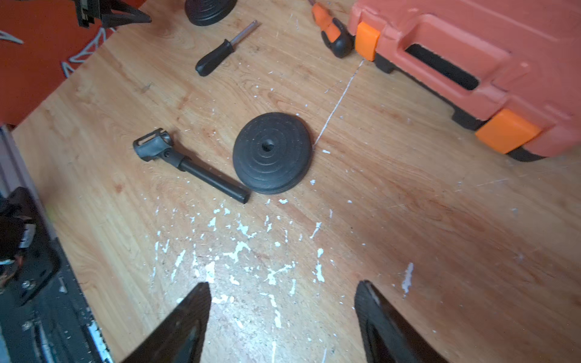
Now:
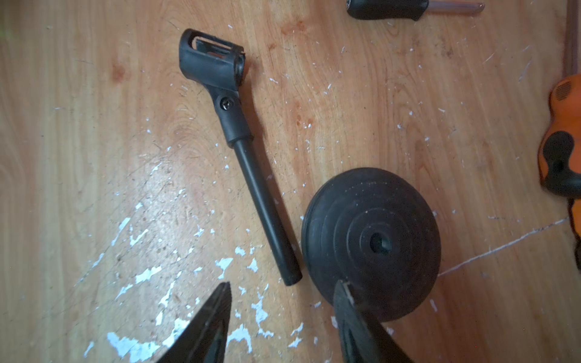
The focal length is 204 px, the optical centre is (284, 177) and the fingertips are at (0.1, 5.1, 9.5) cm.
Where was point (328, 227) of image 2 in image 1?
[242, 161]
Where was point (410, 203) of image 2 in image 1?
[272, 118]
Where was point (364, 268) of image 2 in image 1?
[269, 161]
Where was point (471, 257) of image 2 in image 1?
[329, 115]
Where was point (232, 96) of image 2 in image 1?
[168, 148]
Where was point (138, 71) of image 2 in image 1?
[127, 179]
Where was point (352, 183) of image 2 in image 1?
[241, 135]
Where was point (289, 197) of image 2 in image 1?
[225, 168]
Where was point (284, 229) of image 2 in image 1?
[230, 183]
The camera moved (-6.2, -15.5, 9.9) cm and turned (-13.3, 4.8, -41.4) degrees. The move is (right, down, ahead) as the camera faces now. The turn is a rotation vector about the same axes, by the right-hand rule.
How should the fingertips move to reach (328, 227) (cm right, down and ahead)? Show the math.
Match in image 1: (242, 161)
Lens distortion: small
Corrected for the turn = (242, 161) rotated by (13.3, -4.8, 41.4) degrees = (262, 82)
Disparity in y = 82 − 227 = -145 px
Pixels from centre = 82 − 177 = -95 px
Depth = (focal length × move down − pixels from centre × move ahead) / disparity = (204 × (-15.5) − (-95) × 9.9) / (-145) = (-3162 − (-940.5)) / (-145) = -2221.5 / (-145) = 15.3 cm
Right of the camera = (x − centre x) × depth / focal length = (328 − 284) × 15.3 / 204 = 3.3 cm
Down from the camera = (y − centre y) × depth / focal length = (227 − 177) × 15.3 / 204 = 3.8 cm
Offset = (right, down, depth) − fingertips = (3.3, 3.8, 15.3) − (0.1, 5.1, 9.5) = (3.2, -1.3, 5.8) cm
Is that point where the fingertips would close? no
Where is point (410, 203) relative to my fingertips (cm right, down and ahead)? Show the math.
Match in image 1: (272, 118)
Lens distortion: small
Corrected for the turn = (272, 118) rotated by (13.3, -4.8, 41.4) degrees = (318, 68)
Disparity in y = 68 − 203 = -135 px
Pixels from centre = 68 − 177 = -109 px
Depth = (focal length × move down − pixels from centre × move ahead) / disparity = (204 × (-15.5) − (-109) × 9.9) / (-135) = (-3162 − (-1079.1)) / (-135) = -2082.9 / (-135) = 15.4 cm
Right of the camera ≈ 9.6 cm
Down from the camera ≈ 1.8 cm
Offset = (right, down, depth) − fingertips = (9.6, 1.8, 15.4) − (0.1, 5.1, 9.5) = (9.5, -3.3, 5.9) cm
Is that point where the fingertips would close? no
